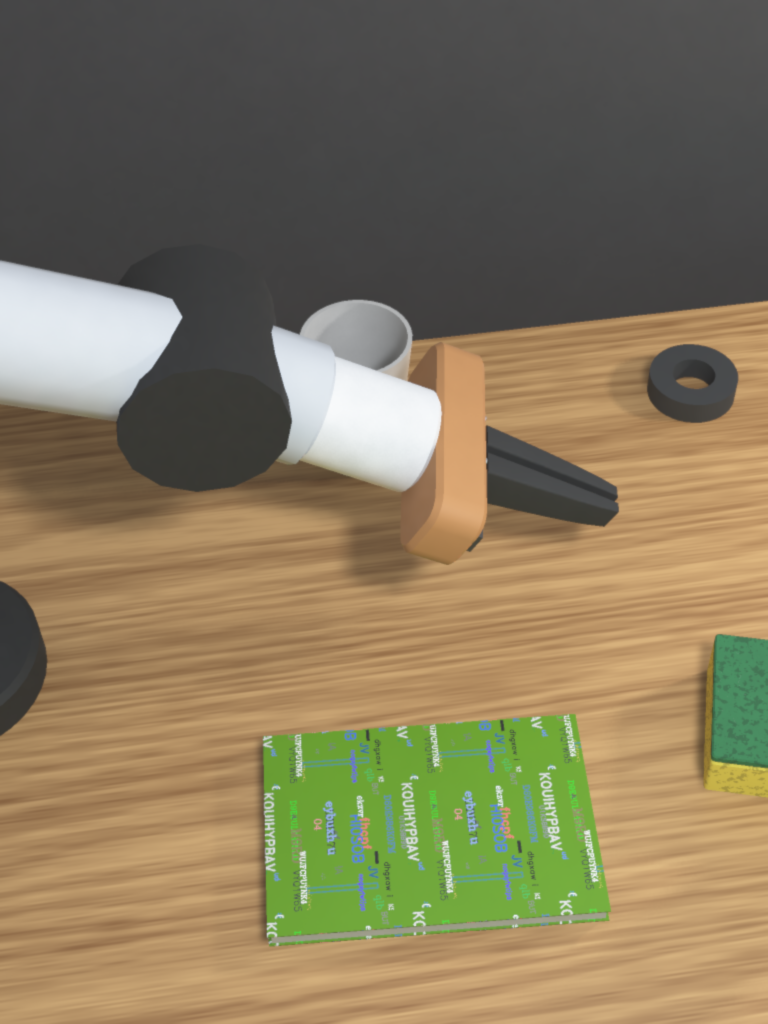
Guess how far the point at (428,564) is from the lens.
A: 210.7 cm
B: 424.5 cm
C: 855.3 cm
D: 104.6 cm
D

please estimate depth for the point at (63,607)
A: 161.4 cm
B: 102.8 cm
B

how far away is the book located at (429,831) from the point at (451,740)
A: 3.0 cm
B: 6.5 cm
B

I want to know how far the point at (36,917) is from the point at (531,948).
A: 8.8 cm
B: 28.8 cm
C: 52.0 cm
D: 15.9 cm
B

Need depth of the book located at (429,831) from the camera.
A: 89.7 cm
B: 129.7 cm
A

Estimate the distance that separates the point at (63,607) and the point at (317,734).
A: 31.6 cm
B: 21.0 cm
B

